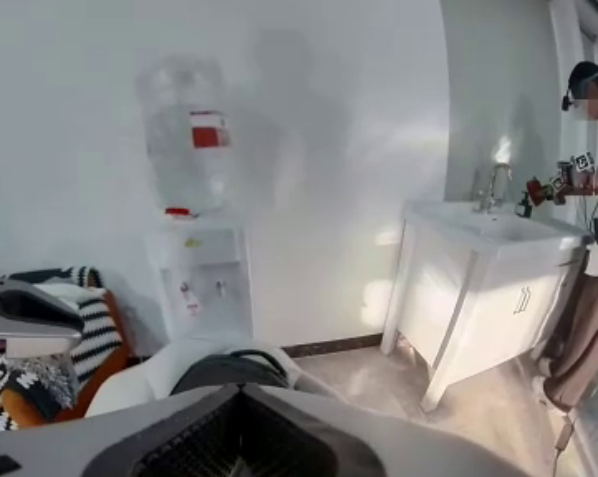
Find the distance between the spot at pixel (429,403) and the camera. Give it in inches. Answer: 37.3 inches
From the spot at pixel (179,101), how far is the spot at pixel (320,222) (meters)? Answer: 0.697 meters
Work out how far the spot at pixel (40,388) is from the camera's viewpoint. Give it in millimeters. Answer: 381 millimeters
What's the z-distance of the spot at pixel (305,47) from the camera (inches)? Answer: 33.5 inches
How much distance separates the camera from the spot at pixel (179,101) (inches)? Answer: 23.3 inches
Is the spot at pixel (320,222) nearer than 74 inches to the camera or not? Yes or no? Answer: yes
